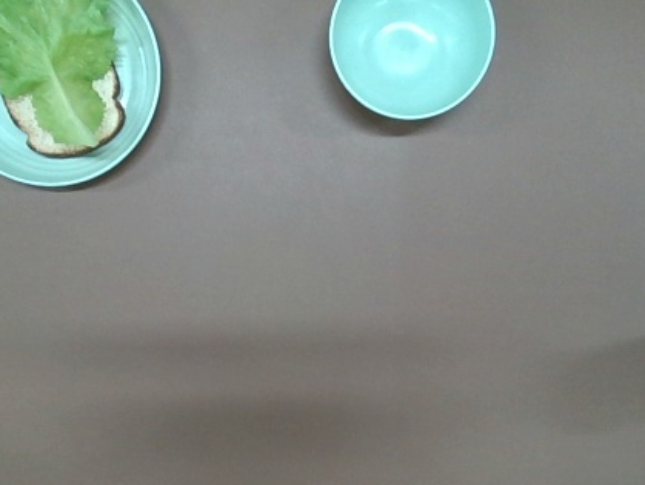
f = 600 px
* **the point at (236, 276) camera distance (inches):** 22.0
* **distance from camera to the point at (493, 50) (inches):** 22.3
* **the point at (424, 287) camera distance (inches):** 22.6
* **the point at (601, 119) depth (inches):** 22.8
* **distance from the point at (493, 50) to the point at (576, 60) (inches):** 3.0
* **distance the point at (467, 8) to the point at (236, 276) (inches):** 12.0
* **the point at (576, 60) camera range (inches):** 22.6
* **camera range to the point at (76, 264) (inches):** 21.4
